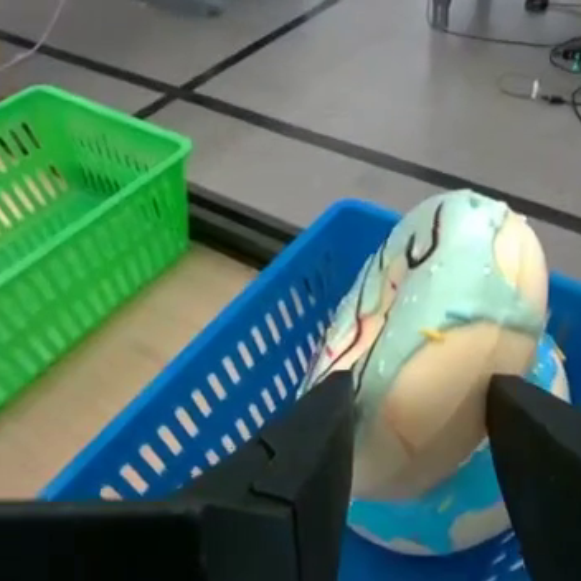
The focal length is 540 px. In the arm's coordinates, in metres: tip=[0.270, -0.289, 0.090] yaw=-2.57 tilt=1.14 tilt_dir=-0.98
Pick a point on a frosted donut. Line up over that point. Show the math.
Frosted donut: pixel (444, 339)
Spot straight below the gripper: (418, 392)
Gap right in the picture ≈ 0.004 m
Gap up in the picture ≈ 0.000 m
Picture right, in the arm's axes = (cos(yaw), sin(yaw)) = (cos(-2.57), sin(-2.57)) = (-0.841, -0.541)
Picture up, in the arm's axes = (-sin(yaw), cos(yaw)) = (0.541, -0.841)
Move = gap right * picture right + gap up * picture up = 0.004 * (-0.841, -0.541) + 0.000 * (0.541, -0.841) = (-0.003, -0.002) m
Target = tip + move = (0.270, -0.289) + (-0.003, -0.002) = (0.267, -0.291) m
Length of the move = sqrt((-0.003)^2 + (-0.002)^2) = 0.004 m
Already lined up (within 0.02 m)? 0.004 < 0.02, so yes
